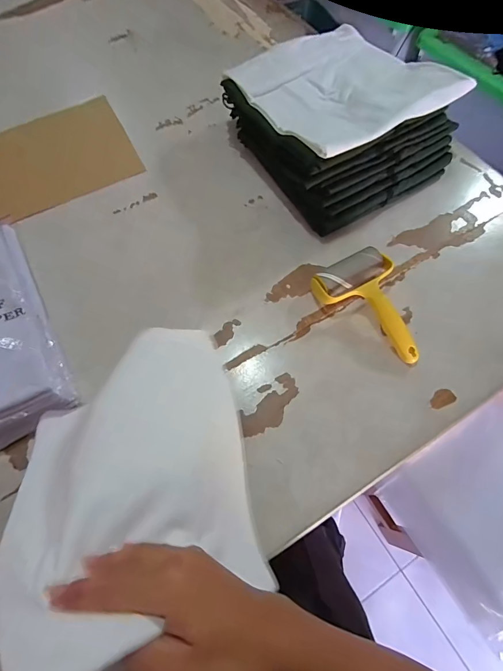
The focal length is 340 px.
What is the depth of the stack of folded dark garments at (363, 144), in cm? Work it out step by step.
Opposite edges: (271, 179), (467, 76)
Real size ≈ 38.5 cm
Apparent size = √((467 - 271)² + (179 - 76)²) = 221 px
Distance = focal length · real size / apparent size = 340 · 38.5 / 221 = 59.2 cm
